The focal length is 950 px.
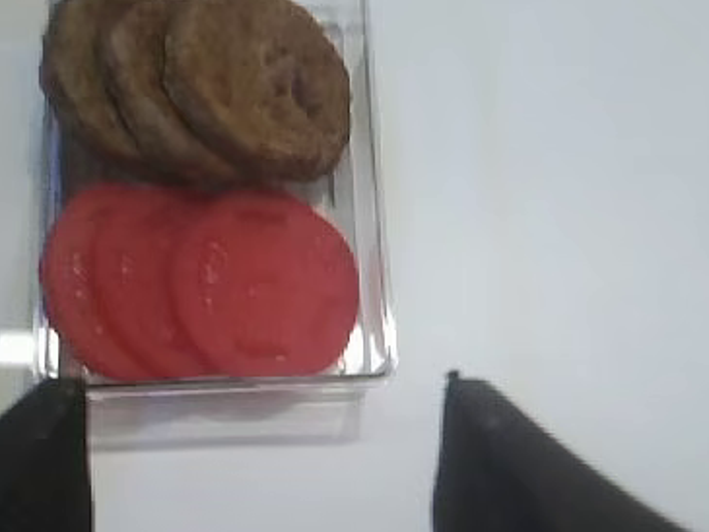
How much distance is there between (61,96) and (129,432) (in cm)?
13.8

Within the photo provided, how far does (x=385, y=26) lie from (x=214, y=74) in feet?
0.370

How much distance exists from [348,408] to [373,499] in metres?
0.037

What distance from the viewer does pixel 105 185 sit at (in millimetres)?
374

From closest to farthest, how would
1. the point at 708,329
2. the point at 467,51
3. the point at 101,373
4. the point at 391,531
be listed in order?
the point at 101,373 < the point at 391,531 < the point at 708,329 < the point at 467,51

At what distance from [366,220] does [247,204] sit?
0.178 ft

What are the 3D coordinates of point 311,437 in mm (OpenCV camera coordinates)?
(-18, 70, 388)

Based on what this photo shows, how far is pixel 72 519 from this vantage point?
0.361 ft

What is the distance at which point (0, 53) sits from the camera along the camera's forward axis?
43.1 centimetres

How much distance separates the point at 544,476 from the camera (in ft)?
0.304

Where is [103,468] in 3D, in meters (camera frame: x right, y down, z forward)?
(-0.101, 0.082, 0.378)

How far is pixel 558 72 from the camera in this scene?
1.478ft

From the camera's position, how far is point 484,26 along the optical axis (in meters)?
0.456

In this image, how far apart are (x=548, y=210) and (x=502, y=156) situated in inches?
1.27

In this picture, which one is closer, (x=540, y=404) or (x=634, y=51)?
(x=540, y=404)

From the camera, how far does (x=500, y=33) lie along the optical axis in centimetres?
45.5

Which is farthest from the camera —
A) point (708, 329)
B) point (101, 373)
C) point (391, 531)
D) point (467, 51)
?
point (467, 51)

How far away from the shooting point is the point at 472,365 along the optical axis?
403mm

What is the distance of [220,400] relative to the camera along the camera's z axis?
389 millimetres

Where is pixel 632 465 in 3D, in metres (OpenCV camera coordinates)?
(0.110, 0.080, 0.395)

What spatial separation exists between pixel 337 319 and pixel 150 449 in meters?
0.093

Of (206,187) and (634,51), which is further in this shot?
(634,51)

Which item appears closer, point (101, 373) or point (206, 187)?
point (101, 373)
